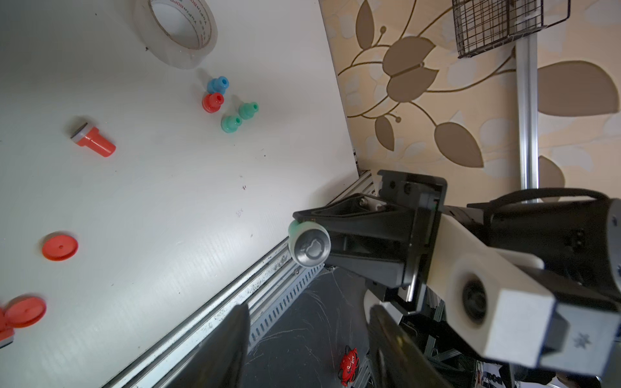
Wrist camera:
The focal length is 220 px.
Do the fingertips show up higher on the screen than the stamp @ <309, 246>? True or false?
False
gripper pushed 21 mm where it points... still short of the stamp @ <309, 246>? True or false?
True
